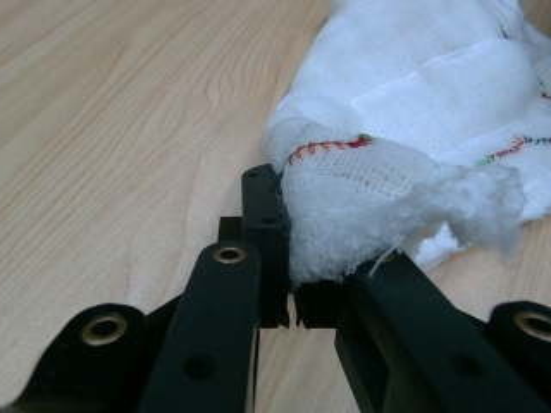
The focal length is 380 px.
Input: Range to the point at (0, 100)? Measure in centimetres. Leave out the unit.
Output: 20.9
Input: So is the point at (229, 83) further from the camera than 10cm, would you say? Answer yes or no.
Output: yes
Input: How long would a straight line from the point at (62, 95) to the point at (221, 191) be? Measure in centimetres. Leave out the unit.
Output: 11.9
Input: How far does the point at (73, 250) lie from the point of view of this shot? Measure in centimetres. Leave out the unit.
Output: 16.1
